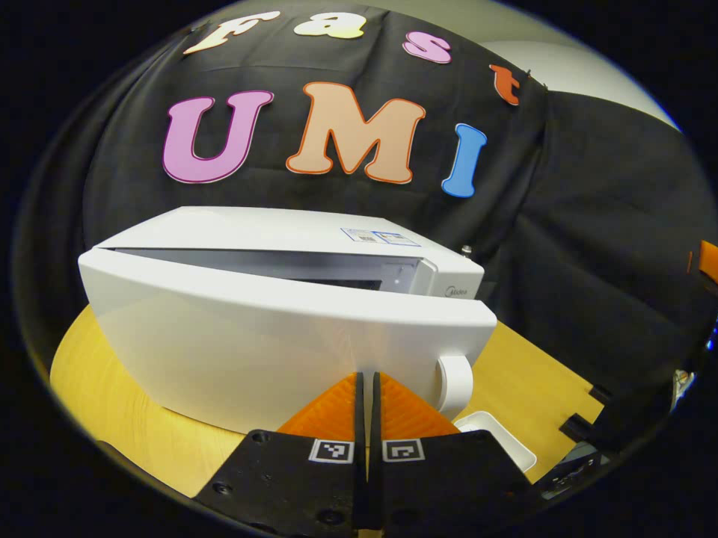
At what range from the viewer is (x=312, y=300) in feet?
0.38

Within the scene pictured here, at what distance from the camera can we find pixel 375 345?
120 millimetres

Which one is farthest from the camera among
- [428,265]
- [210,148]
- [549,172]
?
[549,172]

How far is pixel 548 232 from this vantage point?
0.75 meters

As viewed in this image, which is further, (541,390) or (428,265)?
(541,390)

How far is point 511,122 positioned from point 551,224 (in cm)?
49.5

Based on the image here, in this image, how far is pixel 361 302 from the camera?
121 millimetres

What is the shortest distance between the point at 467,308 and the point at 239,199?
56.4 cm

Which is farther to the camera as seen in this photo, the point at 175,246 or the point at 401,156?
the point at 401,156

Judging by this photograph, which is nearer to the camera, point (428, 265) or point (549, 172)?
point (428, 265)

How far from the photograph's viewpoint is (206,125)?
398mm

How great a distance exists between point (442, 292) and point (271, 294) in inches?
6.34

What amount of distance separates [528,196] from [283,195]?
0.90 m

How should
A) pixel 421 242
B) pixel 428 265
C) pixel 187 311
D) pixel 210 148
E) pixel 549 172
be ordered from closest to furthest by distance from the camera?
1. pixel 187 311
2. pixel 428 265
3. pixel 421 242
4. pixel 210 148
5. pixel 549 172

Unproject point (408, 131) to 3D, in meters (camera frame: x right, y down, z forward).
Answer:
(0.131, -0.431, 0.545)

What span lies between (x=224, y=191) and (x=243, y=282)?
20.14 inches

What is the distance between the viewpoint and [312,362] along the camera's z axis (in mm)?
121

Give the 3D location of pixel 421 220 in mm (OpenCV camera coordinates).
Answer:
(184, -163, 679)

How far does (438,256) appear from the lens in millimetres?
233

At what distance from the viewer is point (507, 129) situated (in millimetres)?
616

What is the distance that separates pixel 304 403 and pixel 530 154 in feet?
3.57

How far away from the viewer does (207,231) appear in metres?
0.19

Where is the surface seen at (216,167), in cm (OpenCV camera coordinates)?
(-34.9, -28.0, 45.9)
